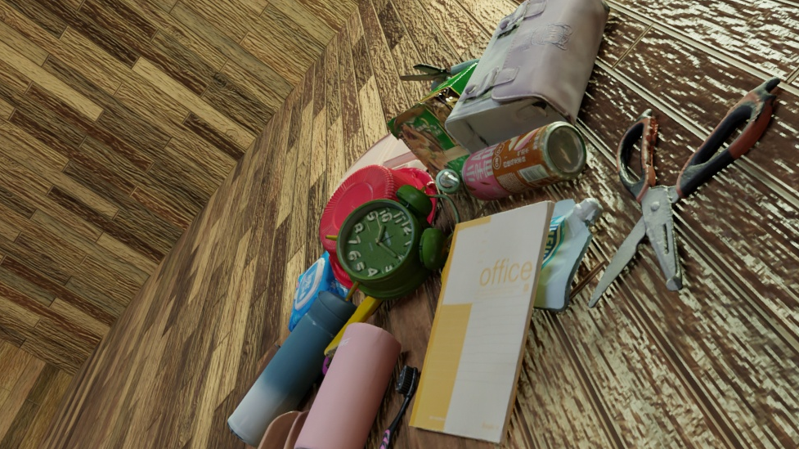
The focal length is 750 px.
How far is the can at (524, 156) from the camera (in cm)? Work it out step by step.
Edge pixels: (462, 180), (585, 144)
Actual span parallel to the image plane ≈ 13.3 cm
Span in the image = sqrt((585 - 462)^2 + (180 - 144)^2) = 128 px
Depth = focal length * actual span / span in the image = 750 * 13.3 / 128 = 77.9 cm
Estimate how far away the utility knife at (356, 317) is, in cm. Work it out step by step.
Edge pixels: (374, 298), (327, 356)
Actual span parallel to the image plane ≈ 9.0 cm
Span in the image = sqrt((374 - 327)^2 + (356 - 298)^2) = 75 px
Depth = focal length * actual span / span in the image = 750 * 9.0 / 75 = 90.0 cm
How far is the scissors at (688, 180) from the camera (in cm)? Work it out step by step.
Edge pixels: (778, 79), (591, 307)
Actual span parallel to the image plane ≈ 23.4 cm
Span in the image = sqrt((778 - 591)^2 + (307 - 79)^2) = 295 px
Depth = focal length * actual span / span in the image = 750 * 23.4 / 295 = 59.5 cm
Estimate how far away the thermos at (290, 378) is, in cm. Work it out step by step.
Edge pixels: (345, 299), (243, 441)
Actual span parallel to the image plane ≈ 22.5 cm
Span in the image = sqrt((345 - 243)^2 + (441 - 299)^2) = 175 px
Depth = focal length * actual span / span in the image = 750 * 22.5 / 175 = 96.4 cm
